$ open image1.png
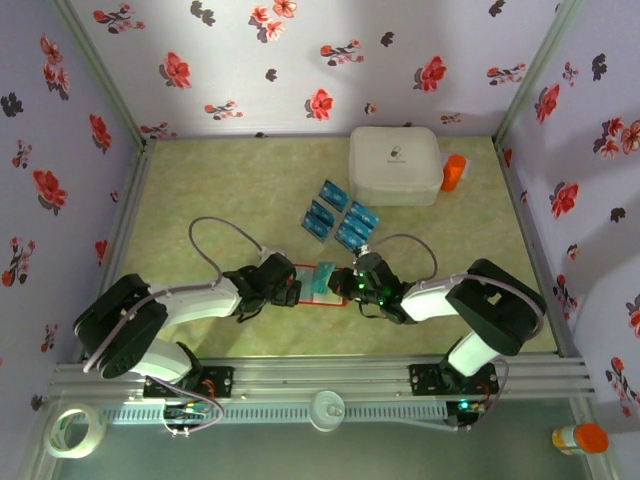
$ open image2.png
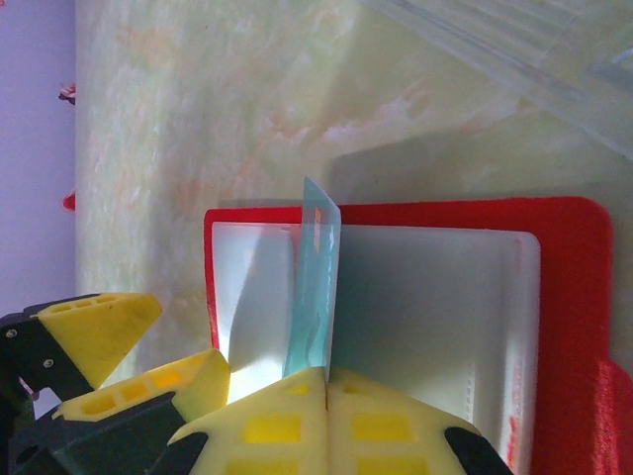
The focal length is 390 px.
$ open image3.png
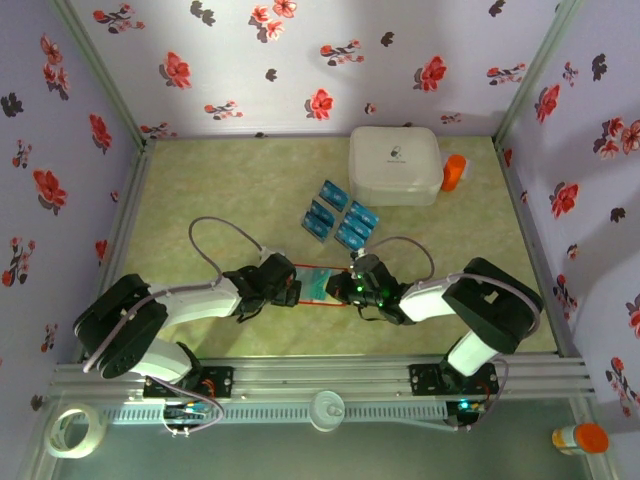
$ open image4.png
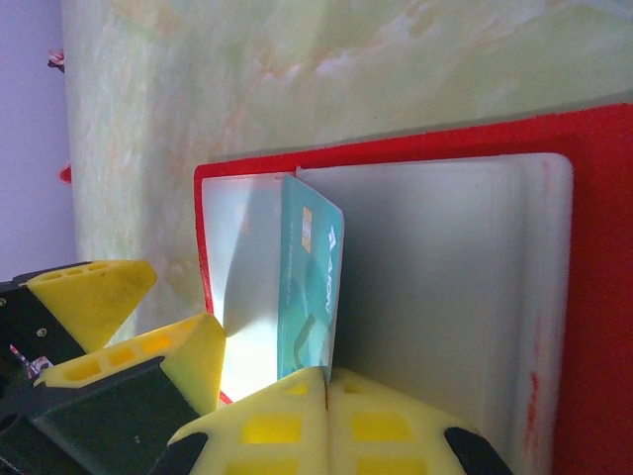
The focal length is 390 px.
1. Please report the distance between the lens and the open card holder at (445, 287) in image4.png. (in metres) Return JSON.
{"result_m": 0.085}
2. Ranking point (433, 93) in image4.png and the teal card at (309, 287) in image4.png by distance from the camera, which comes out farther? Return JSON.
{"result": "teal card at (309, 287) in image4.png"}
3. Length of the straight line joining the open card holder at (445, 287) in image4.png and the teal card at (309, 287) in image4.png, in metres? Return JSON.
{"result_m": 0.040}
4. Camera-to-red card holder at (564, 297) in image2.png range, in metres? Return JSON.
{"result_m": 0.074}
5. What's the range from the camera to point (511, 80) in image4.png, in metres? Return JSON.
{"result_m": 0.073}
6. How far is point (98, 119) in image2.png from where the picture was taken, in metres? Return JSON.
{"result_m": 0.418}
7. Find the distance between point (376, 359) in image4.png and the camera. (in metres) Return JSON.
{"result_m": 0.101}
